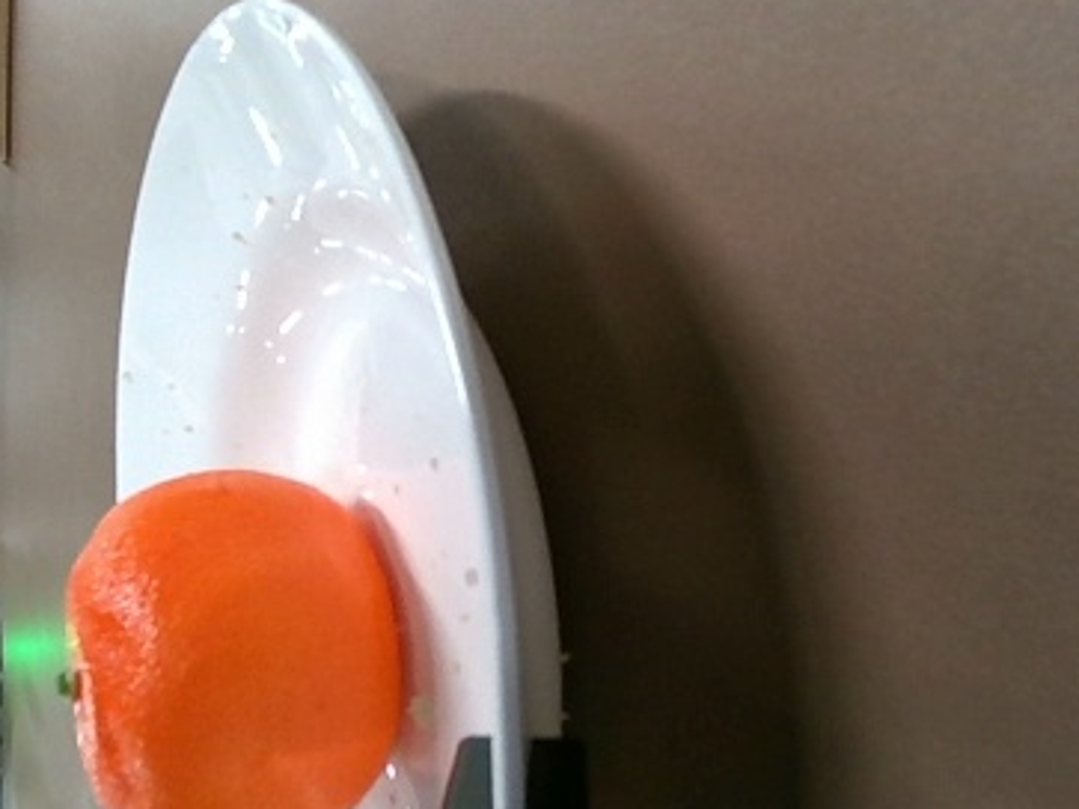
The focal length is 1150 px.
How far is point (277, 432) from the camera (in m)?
0.274
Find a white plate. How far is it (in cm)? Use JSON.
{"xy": [298, 340], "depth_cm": 26.3}
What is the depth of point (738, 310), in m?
0.155
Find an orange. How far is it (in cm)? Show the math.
Position in the image: (227, 593)
Opposite edges: (75, 671), (398, 647)
Apparent size = √((398 − 75)² + (671 − 647)²) = 324 px
Real size ≈ 5.6 cm
Depth = focal length × real size ÷ apparent size = 1150 × 5.6 ÷ 324 = 19.9 cm
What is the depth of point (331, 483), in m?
0.254
